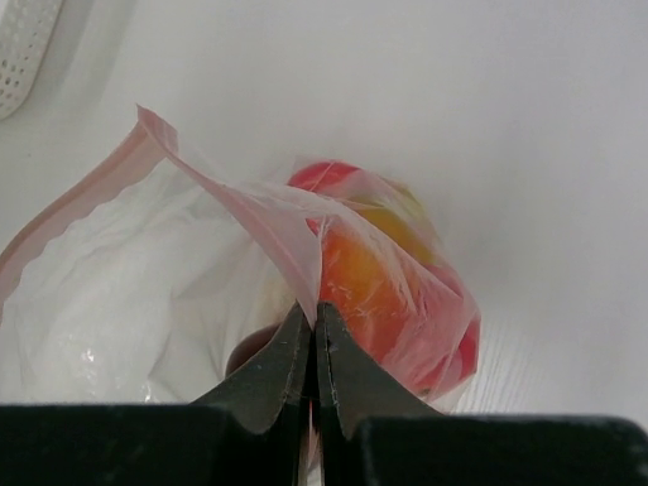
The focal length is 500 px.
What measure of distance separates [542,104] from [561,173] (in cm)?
6.1

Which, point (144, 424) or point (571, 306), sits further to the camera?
point (571, 306)

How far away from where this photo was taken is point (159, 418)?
0.110ft

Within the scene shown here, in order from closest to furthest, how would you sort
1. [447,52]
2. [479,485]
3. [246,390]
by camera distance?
[479,485] → [246,390] → [447,52]

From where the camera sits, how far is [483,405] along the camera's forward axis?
394mm

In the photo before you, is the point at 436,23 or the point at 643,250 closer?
the point at 643,250

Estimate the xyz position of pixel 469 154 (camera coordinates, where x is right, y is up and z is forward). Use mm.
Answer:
(121, 74, 412)

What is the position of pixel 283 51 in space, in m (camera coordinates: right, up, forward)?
(-0.035, 0.168, 0.433)

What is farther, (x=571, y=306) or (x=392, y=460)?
(x=571, y=306)

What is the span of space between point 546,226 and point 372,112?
0.17 meters

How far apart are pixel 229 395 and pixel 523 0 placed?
1.497 feet

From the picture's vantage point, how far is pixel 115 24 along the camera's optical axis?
0.45 meters

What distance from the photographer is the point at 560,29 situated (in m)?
0.42

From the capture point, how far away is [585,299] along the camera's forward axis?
0.39m

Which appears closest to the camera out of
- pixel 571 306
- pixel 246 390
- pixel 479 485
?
pixel 479 485

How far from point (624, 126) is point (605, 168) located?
0.129ft

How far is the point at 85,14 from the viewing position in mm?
449

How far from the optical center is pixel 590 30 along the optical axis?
1.365 feet

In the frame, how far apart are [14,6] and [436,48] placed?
0.34 metres

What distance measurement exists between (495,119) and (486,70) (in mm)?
44

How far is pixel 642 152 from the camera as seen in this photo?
1.322 ft

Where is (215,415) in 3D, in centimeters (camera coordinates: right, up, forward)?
(-0.7, -1.2, 3.4)

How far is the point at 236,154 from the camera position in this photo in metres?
0.43
